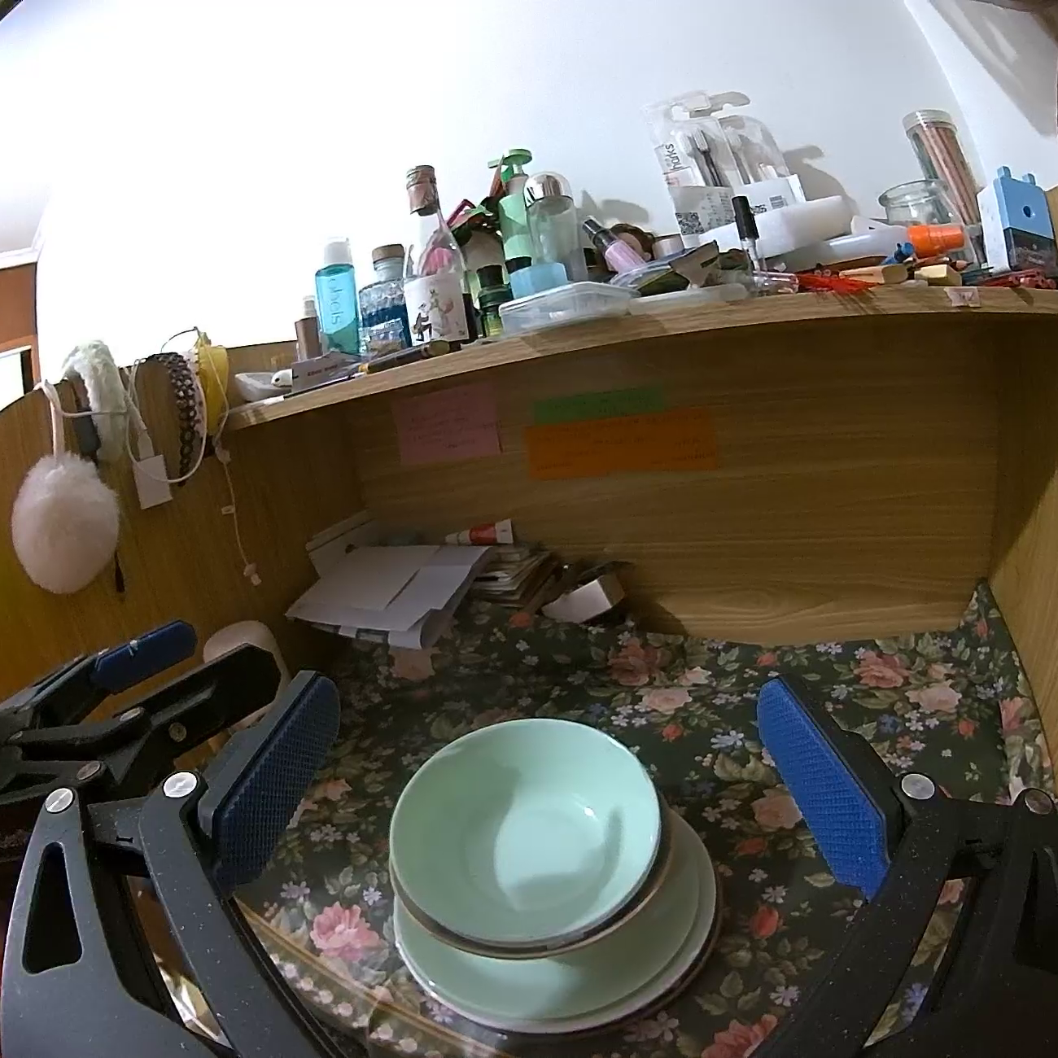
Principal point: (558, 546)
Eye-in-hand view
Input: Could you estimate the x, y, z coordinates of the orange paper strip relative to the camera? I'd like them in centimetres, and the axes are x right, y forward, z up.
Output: (13.0, 49.4, 10.1)
